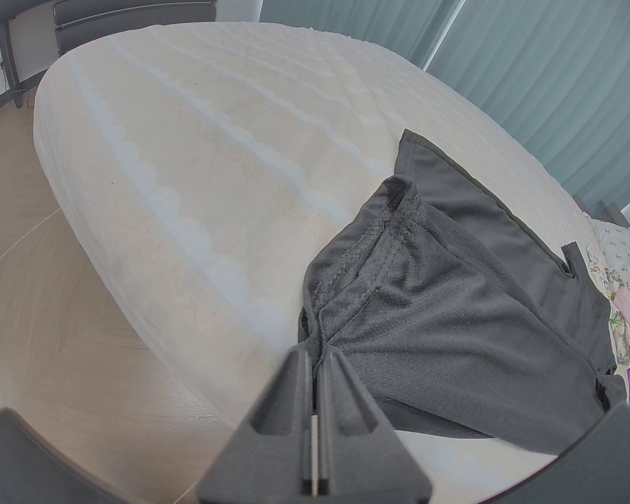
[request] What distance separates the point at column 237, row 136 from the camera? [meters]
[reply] 0.151 meters.
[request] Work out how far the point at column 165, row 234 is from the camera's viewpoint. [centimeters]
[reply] The camera is 10.2 centimeters from the point at column 165, row 234.
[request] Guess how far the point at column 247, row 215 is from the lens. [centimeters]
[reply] About 12.0 centimeters from the camera.
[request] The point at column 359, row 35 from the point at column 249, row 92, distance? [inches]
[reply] Roughly 67.9 inches.
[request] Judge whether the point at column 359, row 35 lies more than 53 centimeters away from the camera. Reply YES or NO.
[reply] YES
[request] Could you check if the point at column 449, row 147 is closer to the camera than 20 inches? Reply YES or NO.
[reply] YES
